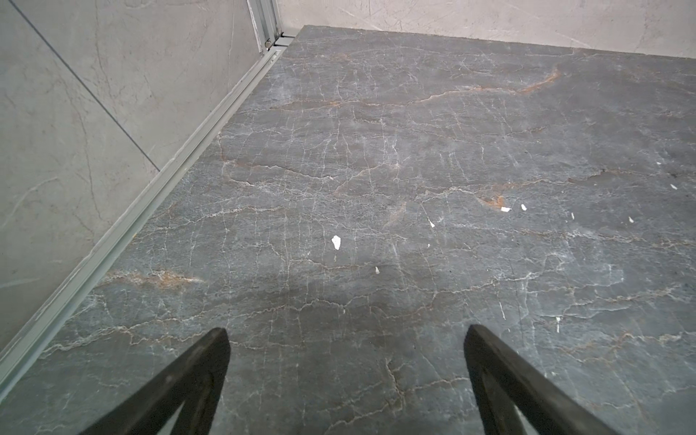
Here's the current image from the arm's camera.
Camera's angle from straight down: 33 degrees
